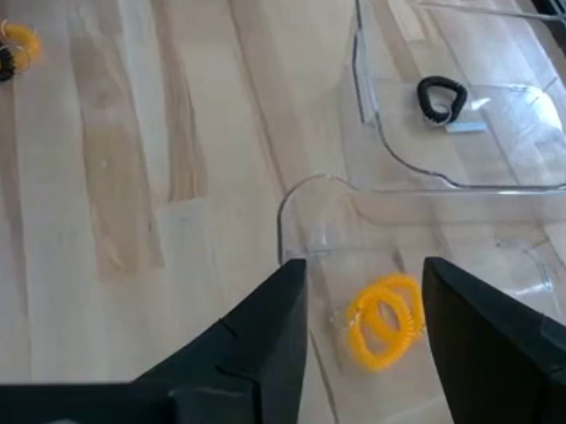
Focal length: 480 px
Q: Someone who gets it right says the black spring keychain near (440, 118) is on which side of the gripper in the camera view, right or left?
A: right
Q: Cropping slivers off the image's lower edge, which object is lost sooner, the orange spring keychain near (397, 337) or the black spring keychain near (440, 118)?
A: the orange spring keychain
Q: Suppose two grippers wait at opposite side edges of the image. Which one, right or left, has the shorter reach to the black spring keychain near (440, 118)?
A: right
